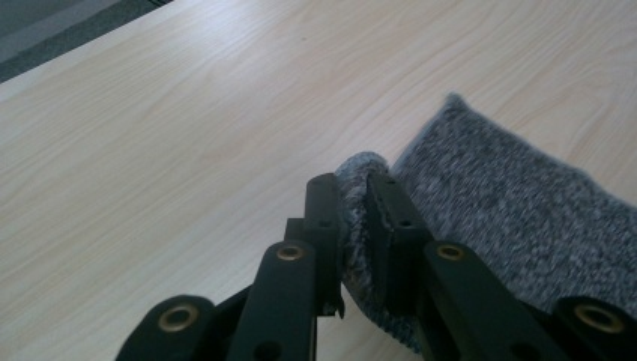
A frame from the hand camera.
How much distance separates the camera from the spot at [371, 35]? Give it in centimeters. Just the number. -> 32.3
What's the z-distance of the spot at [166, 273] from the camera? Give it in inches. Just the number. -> 8.8
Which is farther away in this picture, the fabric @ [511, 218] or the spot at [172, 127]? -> spot at [172, 127]
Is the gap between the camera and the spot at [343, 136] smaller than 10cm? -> no
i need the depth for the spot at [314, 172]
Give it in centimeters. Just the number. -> 25.8
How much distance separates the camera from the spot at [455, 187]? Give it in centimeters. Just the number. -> 24.1
